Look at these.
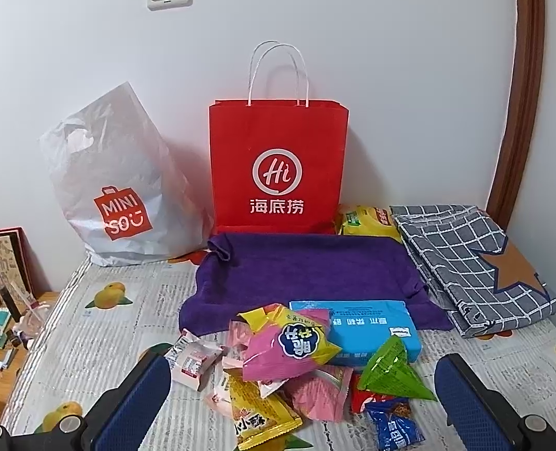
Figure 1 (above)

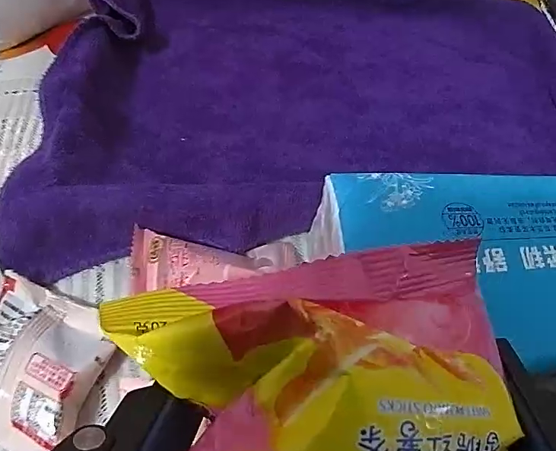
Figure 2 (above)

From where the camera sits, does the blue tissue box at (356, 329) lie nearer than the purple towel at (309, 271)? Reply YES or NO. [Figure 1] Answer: YES
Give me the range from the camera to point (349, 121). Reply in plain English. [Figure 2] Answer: 0.263 m.
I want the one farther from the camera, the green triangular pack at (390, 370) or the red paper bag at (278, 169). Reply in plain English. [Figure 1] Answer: The red paper bag is more distant.
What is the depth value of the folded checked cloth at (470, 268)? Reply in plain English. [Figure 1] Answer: 0.519 m or so.
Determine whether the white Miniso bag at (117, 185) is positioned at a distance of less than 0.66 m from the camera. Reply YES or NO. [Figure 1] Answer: YES
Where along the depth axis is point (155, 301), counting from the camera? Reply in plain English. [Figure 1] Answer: Its depth is about 0.465 m.
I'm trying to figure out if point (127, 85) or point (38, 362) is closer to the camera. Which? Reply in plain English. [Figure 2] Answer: Point (38, 362) is nearer the lens.
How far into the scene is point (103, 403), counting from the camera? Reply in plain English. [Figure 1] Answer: Roughly 0.070 m from the viewpoint.
